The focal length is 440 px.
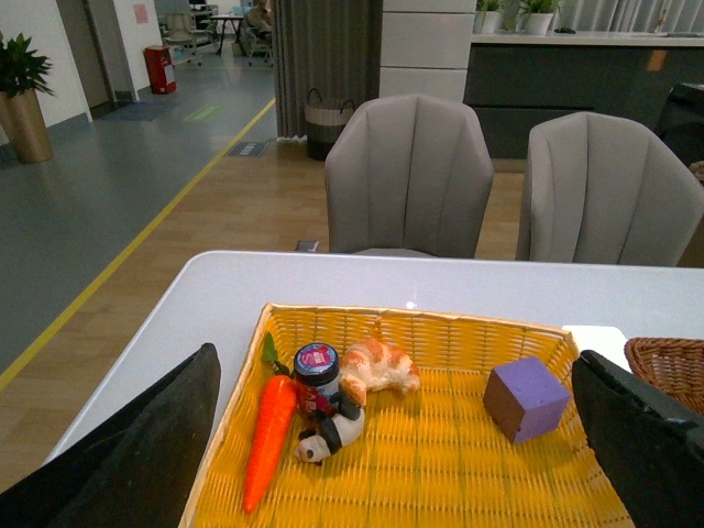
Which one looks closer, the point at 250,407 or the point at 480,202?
the point at 250,407

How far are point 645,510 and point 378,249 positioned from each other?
105.8 centimetres

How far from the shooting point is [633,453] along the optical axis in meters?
0.080

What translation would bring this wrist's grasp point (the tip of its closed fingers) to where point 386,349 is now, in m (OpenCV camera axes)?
(0.031, 0.069, 0.399)

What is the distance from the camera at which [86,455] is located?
2.58 inches

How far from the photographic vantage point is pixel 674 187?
952 millimetres

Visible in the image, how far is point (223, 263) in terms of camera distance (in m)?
0.792

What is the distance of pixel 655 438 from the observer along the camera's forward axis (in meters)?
0.075

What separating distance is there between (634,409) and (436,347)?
0.468 metres

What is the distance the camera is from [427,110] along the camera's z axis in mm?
1014

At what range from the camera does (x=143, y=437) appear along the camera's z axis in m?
0.071

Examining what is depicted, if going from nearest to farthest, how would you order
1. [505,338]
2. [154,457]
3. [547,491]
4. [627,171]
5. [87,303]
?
[154,457], [547,491], [505,338], [627,171], [87,303]

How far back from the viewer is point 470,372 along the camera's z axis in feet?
1.764

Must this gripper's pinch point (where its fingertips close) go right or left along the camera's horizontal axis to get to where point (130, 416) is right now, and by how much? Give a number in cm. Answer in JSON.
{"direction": "left", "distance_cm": 4.7}

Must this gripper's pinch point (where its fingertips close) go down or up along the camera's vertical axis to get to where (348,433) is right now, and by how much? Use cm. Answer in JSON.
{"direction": "down", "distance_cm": 13.9}

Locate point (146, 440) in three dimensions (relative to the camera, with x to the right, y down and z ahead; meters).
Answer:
(-0.033, 0.028, 0.071)

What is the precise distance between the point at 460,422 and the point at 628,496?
1.363 ft

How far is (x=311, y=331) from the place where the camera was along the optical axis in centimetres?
54.2

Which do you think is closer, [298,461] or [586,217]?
[298,461]

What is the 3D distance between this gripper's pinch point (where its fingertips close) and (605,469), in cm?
5.0

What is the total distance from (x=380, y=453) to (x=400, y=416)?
0.054m

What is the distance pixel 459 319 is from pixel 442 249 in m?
0.574

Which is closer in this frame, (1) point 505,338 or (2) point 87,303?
(1) point 505,338

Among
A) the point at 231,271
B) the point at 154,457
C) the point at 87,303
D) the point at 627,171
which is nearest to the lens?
the point at 154,457

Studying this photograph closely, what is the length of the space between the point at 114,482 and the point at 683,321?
79.2 centimetres

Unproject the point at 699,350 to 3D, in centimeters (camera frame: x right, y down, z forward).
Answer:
(40.5, 9.4, 50.7)

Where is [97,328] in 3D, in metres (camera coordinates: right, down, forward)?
(-0.959, 0.222, 1.647)
